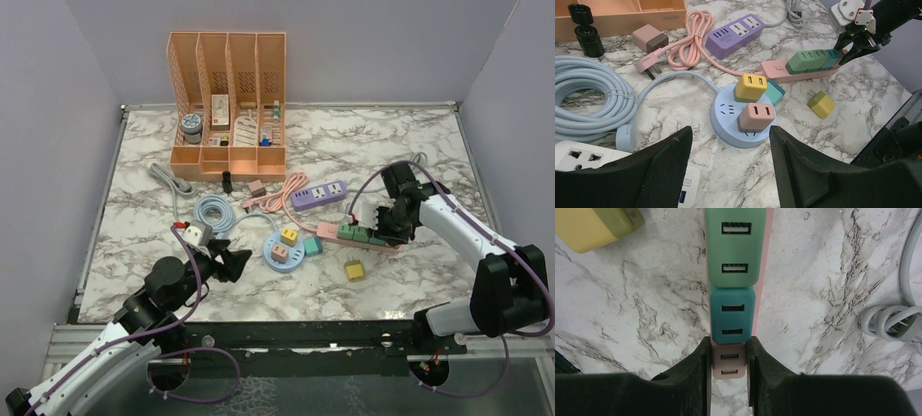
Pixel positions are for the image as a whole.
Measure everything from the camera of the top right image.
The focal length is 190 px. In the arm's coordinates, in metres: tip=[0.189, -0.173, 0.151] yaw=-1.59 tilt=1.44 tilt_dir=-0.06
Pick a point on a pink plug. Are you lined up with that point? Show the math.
Pink plug: pixel (755, 117)
Going straight down, the gripper lands at: (701, 171)
Error right in the image: about 0.054 m
Error up in the image: about 0.057 m
Image right, in the arm's axes = (cos(yaw), sin(yaw)) = (cos(-1.59), sin(-1.59)) = (-0.019, -1.000)
Image up, in the arm's axes = (-sin(yaw), cos(yaw)) = (1.000, -0.019)
Move = error right * image right + error up * image up = 0.054 * (-0.019, -1.000) + 0.057 * (1.000, -0.019) = (0.056, -0.055) m
Target = tip + move = (0.189, -0.173) + (0.056, -0.055) = (0.245, -0.228) m
Length of the move = sqrt(0.056^2 + (-0.055)^2) = 0.078 m
Lined up (within 0.02 m)? 0.078 >= 0.02, so no
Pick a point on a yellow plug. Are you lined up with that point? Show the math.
Yellow plug: pixel (751, 87)
Going straight down, the gripper lands at: (701, 171)
Error right in the image: about 0.050 m
Error up in the image: about 0.108 m
Image right, in the arm's axes = (cos(yaw), sin(yaw)) = (cos(-1.59), sin(-1.59)) = (-0.019, -1.000)
Image up, in the arm's axes = (-sin(yaw), cos(yaw)) = (1.000, -0.019)
Move = error right * image right + error up * image up = 0.050 * (-0.019, -1.000) + 0.108 * (1.000, -0.019) = (0.107, -0.052) m
Target = tip + move = (0.189, -0.173) + (0.107, -0.052) = (0.296, -0.225) m
Length of the move = sqrt(0.107^2 + (-0.052)^2) = 0.119 m
Lined up (within 0.02 m)? 0.119 >= 0.02, so no
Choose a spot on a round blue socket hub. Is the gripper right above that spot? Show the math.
Round blue socket hub: pixel (723, 110)
Going straight down, the gripper lands at: (701, 171)
Error right in the image: about 0.021 m
Error up in the image: about 0.086 m
Image right, in the arm's axes = (cos(yaw), sin(yaw)) = (cos(-1.59), sin(-1.59)) = (-0.019, -1.000)
Image up, in the arm's axes = (-sin(yaw), cos(yaw)) = (1.000, -0.019)
Move = error right * image right + error up * image up = 0.021 * (-0.019, -1.000) + 0.086 * (1.000, -0.019) = (0.086, -0.023) m
Target = tip + move = (0.189, -0.173) + (0.086, -0.023) = (0.275, -0.196) m
Length of the move = sqrt(0.086^2 + (-0.023)^2) = 0.089 m
Lined up (within 0.02 m)? 0.089 >= 0.02, so no
